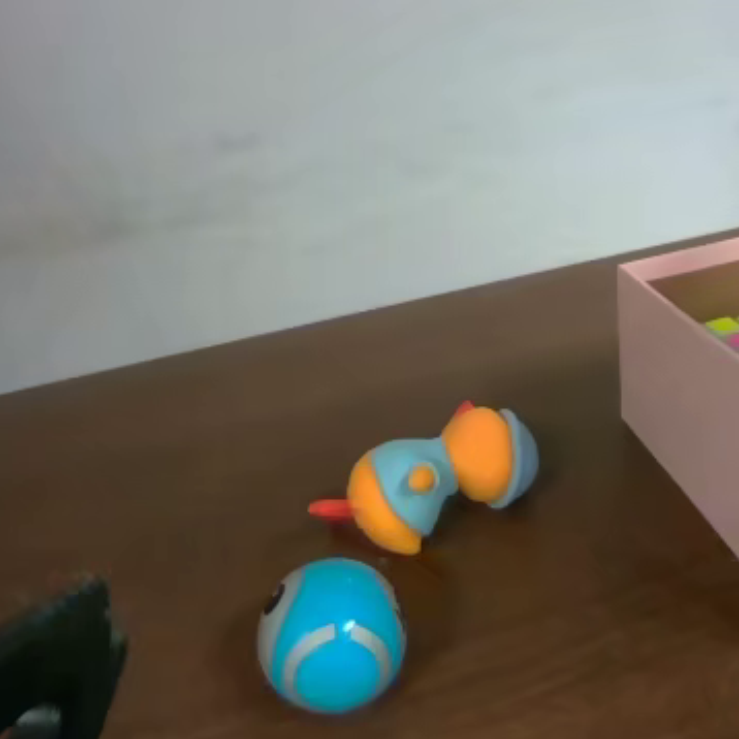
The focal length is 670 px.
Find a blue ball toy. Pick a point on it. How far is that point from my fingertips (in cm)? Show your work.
Where the fingertips would meet: pixel (435, 610), depth ≈ 9.5 cm
Blue ball toy: pixel (329, 626), depth ≈ 24.9 cm
Ahead = object depth - fingertip depth = 24.9 - 9.5 = 15.4 cm
Right of the fingertips ≈ -4.1 cm
Down from the fingertips ≈ 6.1 cm
Distance = √(ahead² + right² + down²) = √(15.4² + (-4.1)² + 6.1²) = 17.1 cm
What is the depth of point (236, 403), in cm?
52.1
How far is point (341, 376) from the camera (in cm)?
53.0
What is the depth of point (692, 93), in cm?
59.5
